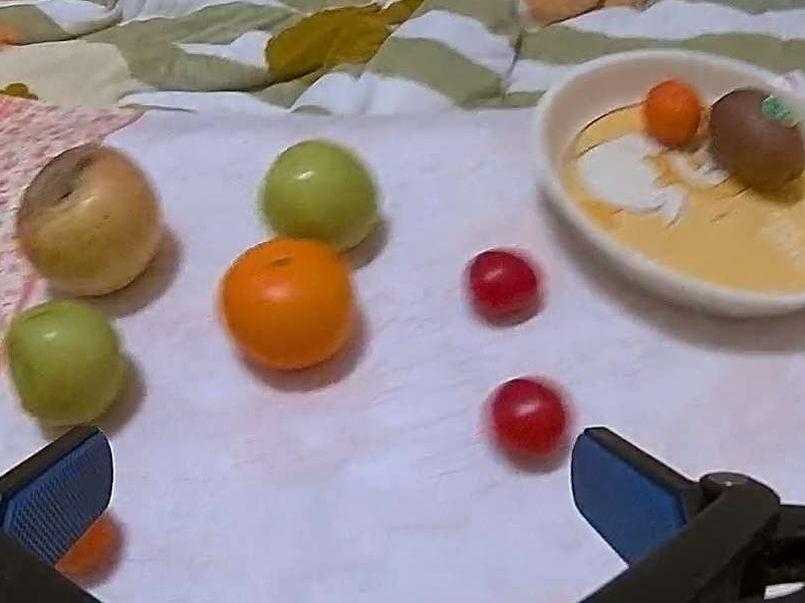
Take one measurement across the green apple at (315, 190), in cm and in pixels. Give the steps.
Actual size ≈ 5.3 cm
Edge pixels: (264, 178), (377, 206)
Apparent size = √((377 - 264)² + (206 - 178)²) = 116 px
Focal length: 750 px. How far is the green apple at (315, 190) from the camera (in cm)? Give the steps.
Depth = focal length · actual size / apparent size = 750 · 5.3 / 116 = 34.3 cm
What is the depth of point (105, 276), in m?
0.33
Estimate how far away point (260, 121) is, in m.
0.46
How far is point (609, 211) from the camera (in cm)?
36.1
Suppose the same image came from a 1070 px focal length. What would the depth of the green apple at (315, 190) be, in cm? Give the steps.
Depth = focal length · actual size / apparent size = 1070 · 5.3 / 116 = 48.9 cm
